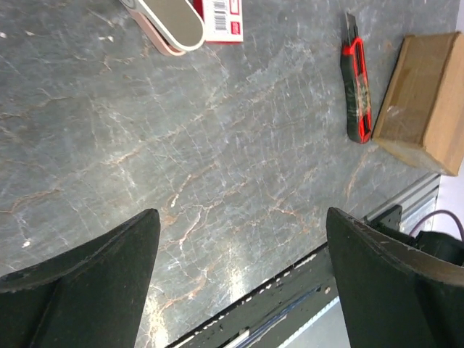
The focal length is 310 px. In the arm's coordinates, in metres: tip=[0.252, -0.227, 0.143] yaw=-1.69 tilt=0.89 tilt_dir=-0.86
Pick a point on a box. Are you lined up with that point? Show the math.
Box: pixel (433, 98)
Where the gripper would land if lowered vertically: (135, 164)
Error right in the picture ≈ 0.387 m
Error up in the picture ≈ 0.043 m
Picture right, in the arm's axes = (cos(yaw), sin(yaw)) = (cos(-1.69), sin(-1.69)) = (-0.119, -0.993)
Picture up, in the arm's axes = (-sin(yaw), cos(yaw)) = (0.993, -0.119)
Move = error right · picture right + error up · picture up = 0.387 · (-0.119, -0.993) + 0.043 · (0.993, -0.119) = (-0.003, -0.389) m
New position = tip + move = (0.252, -0.227) + (-0.003, -0.389) = (0.249, -0.616) m
Distance to move = √((-0.003)² + (-0.389)²) = 0.389 m
Lined up (within 0.02 m)? 0.389 ≥ 0.02, so no
